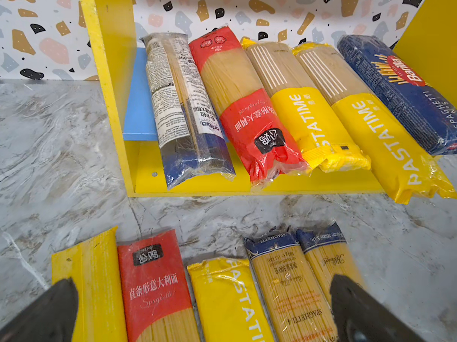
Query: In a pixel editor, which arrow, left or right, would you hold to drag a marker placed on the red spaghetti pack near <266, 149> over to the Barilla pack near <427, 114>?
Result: right
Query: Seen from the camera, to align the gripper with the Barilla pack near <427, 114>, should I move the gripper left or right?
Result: right
